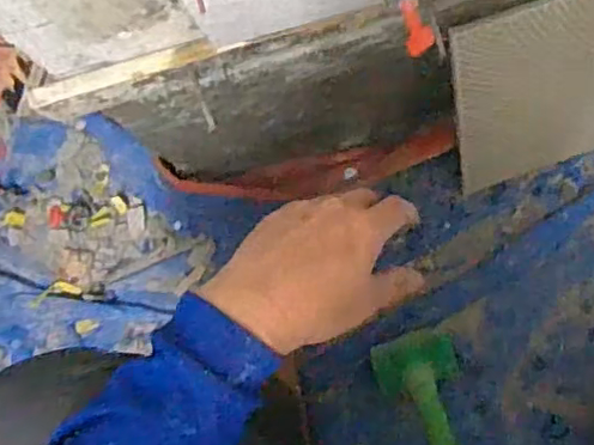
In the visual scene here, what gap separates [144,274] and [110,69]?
401 millimetres

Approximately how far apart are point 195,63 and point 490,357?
1.689ft

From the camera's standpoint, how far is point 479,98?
699mm

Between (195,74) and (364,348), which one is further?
(364,348)

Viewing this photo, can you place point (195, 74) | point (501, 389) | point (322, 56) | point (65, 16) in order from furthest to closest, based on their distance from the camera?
1. point (501, 389)
2. point (322, 56)
3. point (195, 74)
4. point (65, 16)

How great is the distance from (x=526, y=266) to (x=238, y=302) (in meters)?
0.576

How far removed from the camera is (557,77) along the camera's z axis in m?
0.708

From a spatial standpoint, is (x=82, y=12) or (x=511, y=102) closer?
(x=82, y=12)

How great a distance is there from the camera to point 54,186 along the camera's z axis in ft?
3.094

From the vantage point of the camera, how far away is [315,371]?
82.9 cm

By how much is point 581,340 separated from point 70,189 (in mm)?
678

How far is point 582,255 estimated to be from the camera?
0.827 meters

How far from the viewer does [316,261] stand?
389mm

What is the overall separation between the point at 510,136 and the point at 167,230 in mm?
449

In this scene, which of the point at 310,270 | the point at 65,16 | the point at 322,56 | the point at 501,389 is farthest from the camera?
the point at 501,389

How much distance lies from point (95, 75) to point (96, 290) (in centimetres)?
41.2

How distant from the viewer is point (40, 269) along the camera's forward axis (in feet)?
3.055

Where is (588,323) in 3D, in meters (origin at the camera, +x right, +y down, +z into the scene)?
(0.366, 0.128, 0.813)

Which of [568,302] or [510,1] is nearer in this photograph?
[510,1]

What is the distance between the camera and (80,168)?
3.079 feet

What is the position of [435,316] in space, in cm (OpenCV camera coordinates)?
(17.5, 11.7, 83.9)

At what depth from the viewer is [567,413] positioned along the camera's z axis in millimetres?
796

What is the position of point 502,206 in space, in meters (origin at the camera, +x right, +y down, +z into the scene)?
(0.268, -0.020, 0.856)
